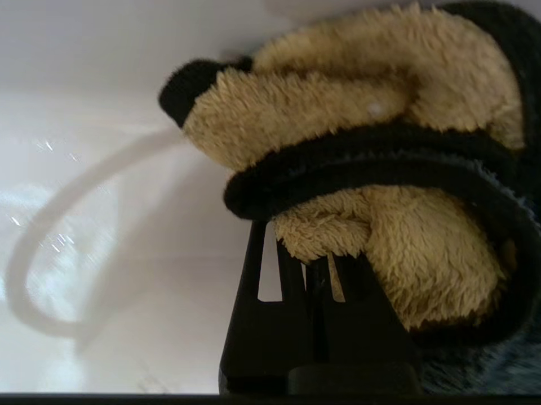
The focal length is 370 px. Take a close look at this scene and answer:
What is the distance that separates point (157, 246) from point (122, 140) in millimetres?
43

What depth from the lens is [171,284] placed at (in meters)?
0.149

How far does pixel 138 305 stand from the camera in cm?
15.1

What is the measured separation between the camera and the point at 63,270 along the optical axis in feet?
0.479

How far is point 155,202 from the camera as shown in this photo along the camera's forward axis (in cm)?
14.0

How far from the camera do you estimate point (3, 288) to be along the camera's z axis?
146 mm

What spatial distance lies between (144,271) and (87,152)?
0.051 m

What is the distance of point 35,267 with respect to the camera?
145mm

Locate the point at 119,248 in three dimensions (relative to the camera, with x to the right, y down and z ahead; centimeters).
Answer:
(-6.0, 1.8, 14.4)

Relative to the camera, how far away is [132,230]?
0.468 feet

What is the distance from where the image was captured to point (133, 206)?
0.140 m

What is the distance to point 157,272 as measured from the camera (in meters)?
0.148

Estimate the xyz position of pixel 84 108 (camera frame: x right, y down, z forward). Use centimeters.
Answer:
(-6.7, -3.4, 13.1)

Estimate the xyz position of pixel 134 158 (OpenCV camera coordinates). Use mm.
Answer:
(-51, -16, 136)
